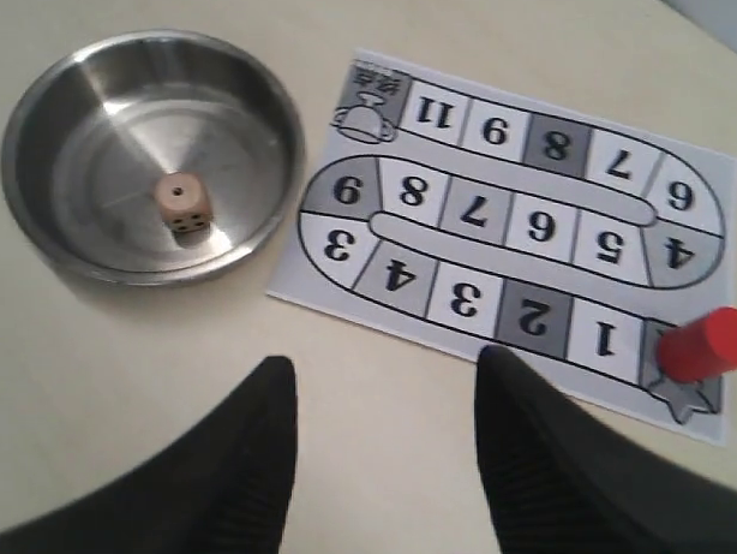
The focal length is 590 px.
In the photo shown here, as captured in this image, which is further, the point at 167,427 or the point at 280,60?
the point at 280,60

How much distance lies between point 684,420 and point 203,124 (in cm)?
37.0

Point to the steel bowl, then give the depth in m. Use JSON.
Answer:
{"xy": [112, 137], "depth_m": 0.402}

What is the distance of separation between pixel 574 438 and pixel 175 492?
0.051 meters

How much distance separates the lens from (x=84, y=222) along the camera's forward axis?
0.378 meters

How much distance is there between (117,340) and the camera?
35.8cm

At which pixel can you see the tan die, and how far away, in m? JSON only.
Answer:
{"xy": [179, 206], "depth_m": 0.359}

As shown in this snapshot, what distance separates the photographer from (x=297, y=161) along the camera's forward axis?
14.71 inches

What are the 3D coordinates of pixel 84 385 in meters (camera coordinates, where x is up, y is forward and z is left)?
(-0.063, 0.347, 0.165)

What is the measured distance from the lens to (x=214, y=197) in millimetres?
395

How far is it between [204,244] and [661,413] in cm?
30.6

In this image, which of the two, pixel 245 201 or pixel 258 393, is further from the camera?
pixel 245 201

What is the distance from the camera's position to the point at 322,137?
42.3 centimetres

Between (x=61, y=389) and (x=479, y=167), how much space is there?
1.003ft

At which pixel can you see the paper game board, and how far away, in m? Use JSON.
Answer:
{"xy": [508, 221], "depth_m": 0.413}

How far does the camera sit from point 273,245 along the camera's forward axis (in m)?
0.391

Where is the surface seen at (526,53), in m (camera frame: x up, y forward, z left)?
(0.178, 0.469, -0.125)

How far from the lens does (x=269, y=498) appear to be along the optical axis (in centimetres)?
9.6

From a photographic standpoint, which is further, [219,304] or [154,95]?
[154,95]

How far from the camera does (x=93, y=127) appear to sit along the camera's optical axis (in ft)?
1.317
